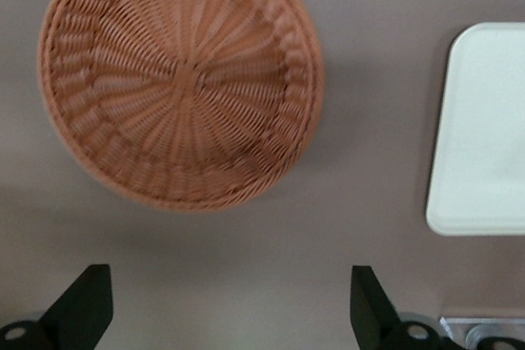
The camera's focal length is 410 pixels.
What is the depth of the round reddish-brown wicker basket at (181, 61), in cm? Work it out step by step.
Actual span ≈ 28.8 cm
Edges: (39, 69), (323, 69)
Span in pixels = 323 - 39 = 284 px
Depth = focal length * actual span / span in pixels = 410 * 28.8 / 284 = 41.6 cm
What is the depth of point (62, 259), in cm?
56.2
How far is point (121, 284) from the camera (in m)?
0.576
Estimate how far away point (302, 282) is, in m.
0.572
